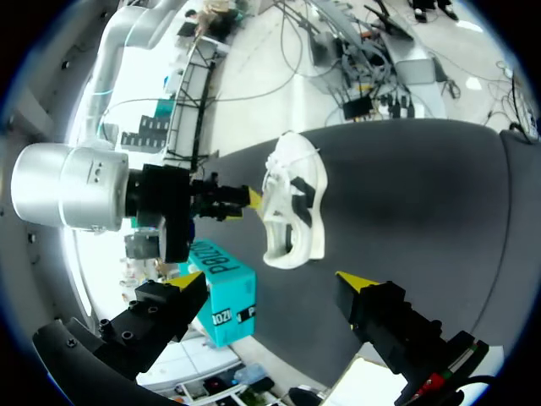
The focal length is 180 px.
[request] Tell me how far into the scene the point at (275, 57) sits, measured from the camera. Give it in m. No need to be exact.
[reply] 1.55 m
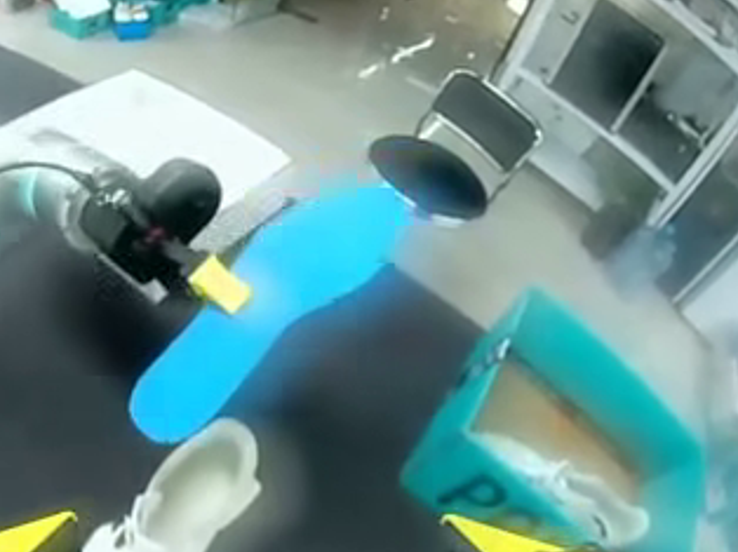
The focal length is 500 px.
[request] Tell me how far into the scene the insole at (262, 304) sits, measured from the camera. Give it in m. No need to be exact.
[reply] 0.34 m
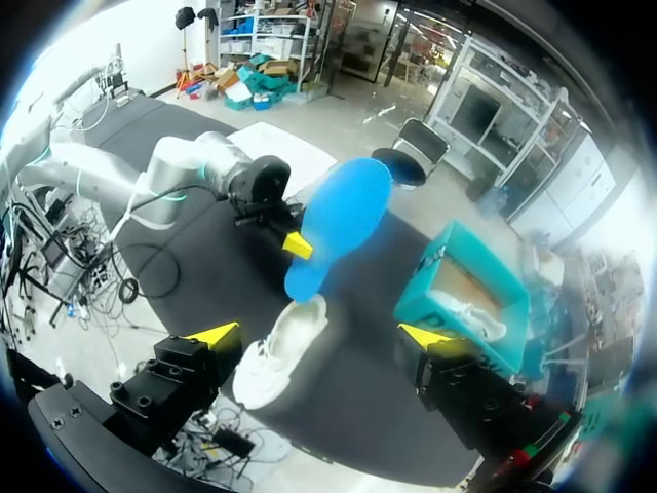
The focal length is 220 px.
[request] Tell me how far into the scene the shoebox at (452, 298) sits, measured from the camera. Give it in m. No need to be exact.
[reply] 0.49 m
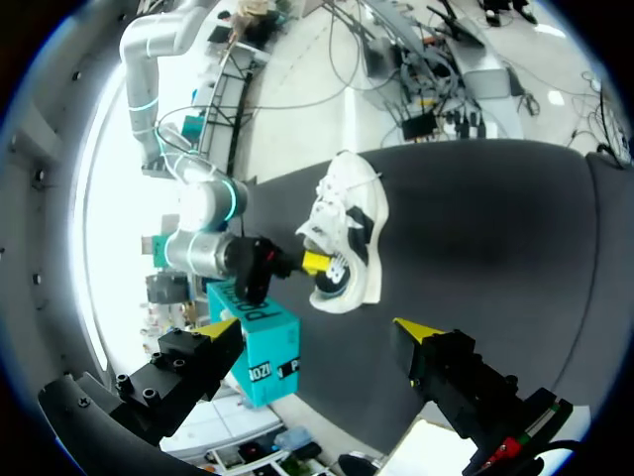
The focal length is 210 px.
[request] Tell me how far into the scene the shoe at (346, 232) sits, measured from the camera. Give it in m. No need to be exact.
[reply] 0.33 m
